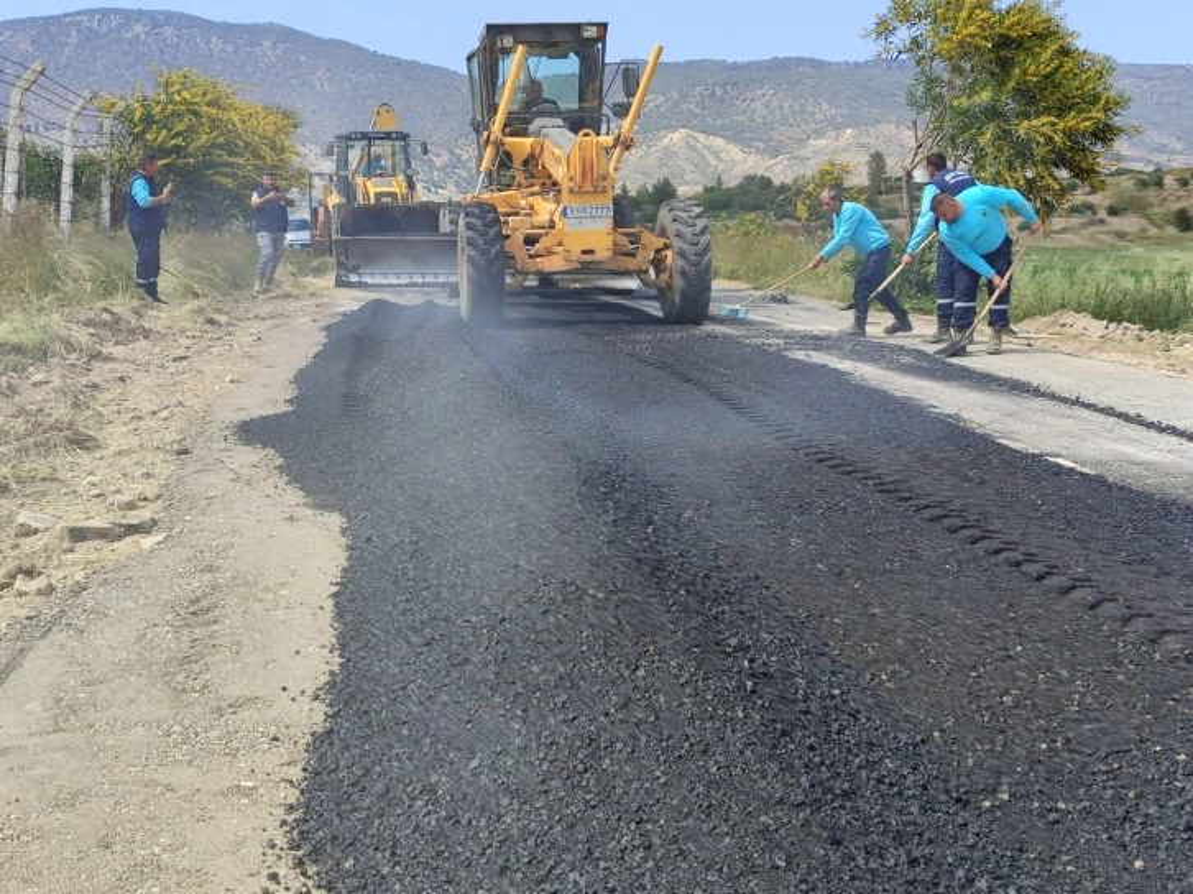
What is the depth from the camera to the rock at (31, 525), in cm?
507.8
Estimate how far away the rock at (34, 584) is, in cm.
441.0
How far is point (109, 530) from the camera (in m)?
5.04
